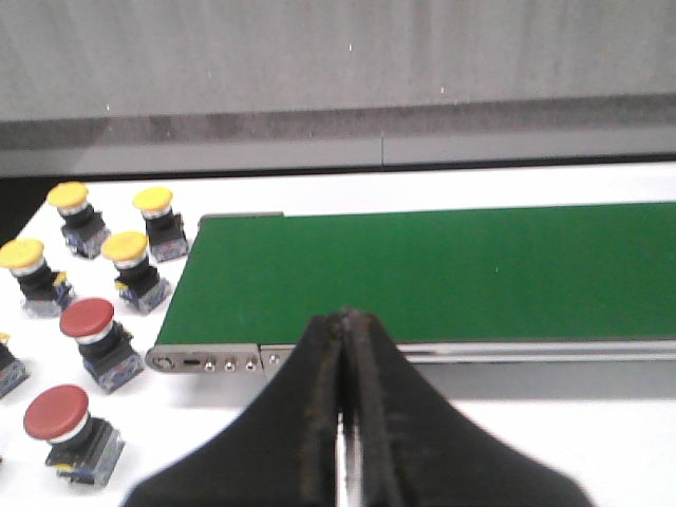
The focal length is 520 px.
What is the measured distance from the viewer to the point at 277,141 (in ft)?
2.019

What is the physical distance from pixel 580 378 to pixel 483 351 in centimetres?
10.6

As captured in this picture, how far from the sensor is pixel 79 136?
620mm

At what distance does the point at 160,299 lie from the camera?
48.7 cm

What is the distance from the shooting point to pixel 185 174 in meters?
0.660

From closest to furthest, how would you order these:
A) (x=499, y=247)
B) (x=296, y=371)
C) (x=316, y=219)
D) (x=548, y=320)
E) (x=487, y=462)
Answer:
(x=487, y=462)
(x=296, y=371)
(x=548, y=320)
(x=499, y=247)
(x=316, y=219)

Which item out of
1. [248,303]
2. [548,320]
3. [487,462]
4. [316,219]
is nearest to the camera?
[487,462]

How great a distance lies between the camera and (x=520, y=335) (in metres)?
0.352

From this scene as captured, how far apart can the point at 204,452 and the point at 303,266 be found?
1.170ft

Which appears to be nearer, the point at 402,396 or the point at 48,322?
the point at 402,396

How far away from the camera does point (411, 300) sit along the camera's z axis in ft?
1.262

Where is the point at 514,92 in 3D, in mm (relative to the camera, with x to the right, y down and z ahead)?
(194, -152, 574)

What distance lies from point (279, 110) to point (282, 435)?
54.6 centimetres

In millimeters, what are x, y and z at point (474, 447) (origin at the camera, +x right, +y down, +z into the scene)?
(17, 28, 67)

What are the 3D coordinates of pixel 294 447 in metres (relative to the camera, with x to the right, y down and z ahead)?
(-0.006, 0.028, 0.067)

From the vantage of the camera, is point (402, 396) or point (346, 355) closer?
point (402, 396)

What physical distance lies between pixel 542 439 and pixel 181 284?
0.291 m

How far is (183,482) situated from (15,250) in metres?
0.468

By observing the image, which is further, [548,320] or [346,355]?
[548,320]

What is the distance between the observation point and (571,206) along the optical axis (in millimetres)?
455

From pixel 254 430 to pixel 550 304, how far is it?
343 millimetres

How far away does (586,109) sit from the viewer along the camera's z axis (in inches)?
22.47

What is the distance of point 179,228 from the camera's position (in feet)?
1.705
